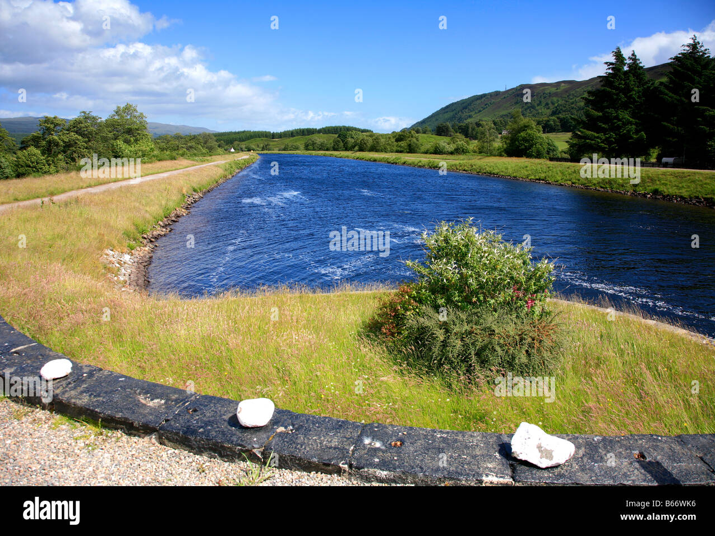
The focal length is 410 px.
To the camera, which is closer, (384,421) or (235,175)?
(384,421)

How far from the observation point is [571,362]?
23.9ft

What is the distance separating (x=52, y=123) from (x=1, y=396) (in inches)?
2485

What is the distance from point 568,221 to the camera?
32.5 m

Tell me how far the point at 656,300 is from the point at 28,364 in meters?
18.9

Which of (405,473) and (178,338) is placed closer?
(405,473)

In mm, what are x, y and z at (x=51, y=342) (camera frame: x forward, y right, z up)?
(6999, -5228, -1279)

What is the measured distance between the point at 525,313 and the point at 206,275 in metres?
16.1

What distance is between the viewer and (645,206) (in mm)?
37837

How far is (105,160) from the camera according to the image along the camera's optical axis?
2182 inches

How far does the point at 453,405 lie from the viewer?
589 centimetres

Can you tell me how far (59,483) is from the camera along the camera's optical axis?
3.66m

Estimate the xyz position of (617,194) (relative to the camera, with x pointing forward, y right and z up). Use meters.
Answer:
(46.32, 29.56, 8.32)

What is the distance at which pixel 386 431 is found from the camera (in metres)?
4.24

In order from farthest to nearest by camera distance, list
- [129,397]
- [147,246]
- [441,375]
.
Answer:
1. [147,246]
2. [441,375]
3. [129,397]

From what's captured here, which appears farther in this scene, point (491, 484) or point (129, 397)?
point (129, 397)

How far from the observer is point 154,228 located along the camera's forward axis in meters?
27.7

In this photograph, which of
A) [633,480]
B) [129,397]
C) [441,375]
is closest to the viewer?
[633,480]

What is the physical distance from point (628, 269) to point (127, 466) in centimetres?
2220

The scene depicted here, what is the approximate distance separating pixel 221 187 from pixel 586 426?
56881 mm

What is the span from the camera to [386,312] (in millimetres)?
8888

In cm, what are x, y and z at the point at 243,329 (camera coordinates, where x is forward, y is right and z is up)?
(819, -228, -124)

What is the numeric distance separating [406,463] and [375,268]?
660 inches
